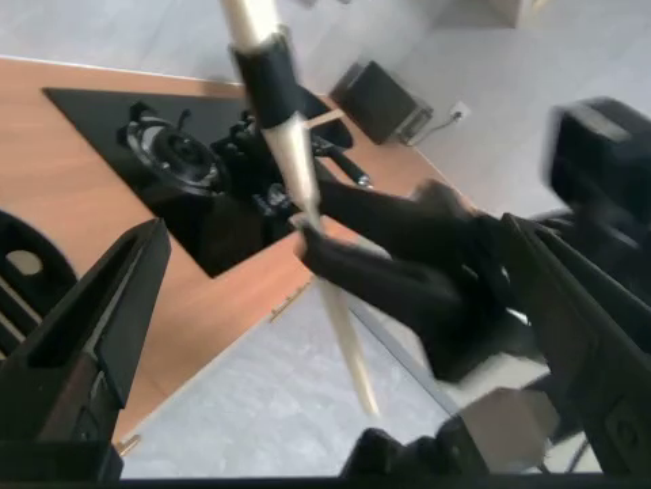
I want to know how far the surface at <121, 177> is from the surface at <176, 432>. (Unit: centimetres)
95.4 centimetres.
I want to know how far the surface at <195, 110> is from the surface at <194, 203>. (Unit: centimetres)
31.9 centimetres.
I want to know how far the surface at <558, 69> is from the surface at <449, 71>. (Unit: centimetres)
39.1 centimetres.
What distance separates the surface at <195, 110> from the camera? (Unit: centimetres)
97.6 centimetres.
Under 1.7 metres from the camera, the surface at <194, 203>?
Yes.
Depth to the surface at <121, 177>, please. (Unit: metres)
0.695 metres.
